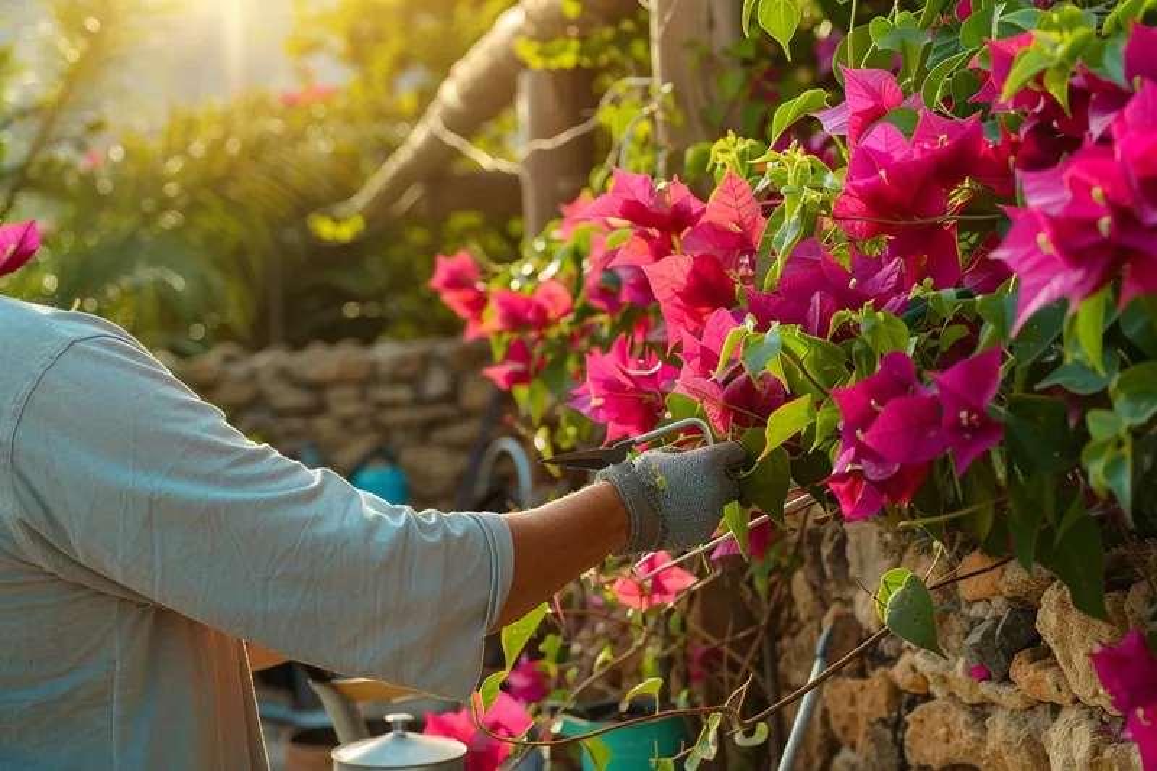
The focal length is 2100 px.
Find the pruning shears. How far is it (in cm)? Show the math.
Position in the image: (622, 447)
Edge pixels: (540, 462), (706, 424)
Span in pixels = sqrt((706 - 540)**2 + (462 - 424)**2) = 170 px
Physical span ~ 14.7 cm
Distance from the camera = focal length * physical span / span in pixels = 2100 * 14.7 / 170 = 181.6 cm
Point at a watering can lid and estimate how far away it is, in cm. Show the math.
Position in the image: (398, 750)
Edge pixels: (330, 754), (464, 745)
Span in pixels = sqrt((464 - 330)**2 + (754 - 745)**2) = 134 px
Physical span ~ 13.9 cm
Distance from the camera = focal length * physical span / span in pixels = 2100 * 13.9 / 134 = 217.8 cm
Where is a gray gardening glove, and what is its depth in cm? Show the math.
Position in the image: (676, 495)
Edge pixels: (616, 553), (745, 457)
Span in pixels = sqrt((745 - 616)**2 + (553 - 457)**2) = 161 px
Physical span ~ 13.3 cm
Distance from the camera = focal length * physical span / span in pixels = 2100 * 13.3 / 161 = 173.5 cm
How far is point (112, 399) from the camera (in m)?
1.687
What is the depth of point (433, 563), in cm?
169.7
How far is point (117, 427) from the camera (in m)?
1.678
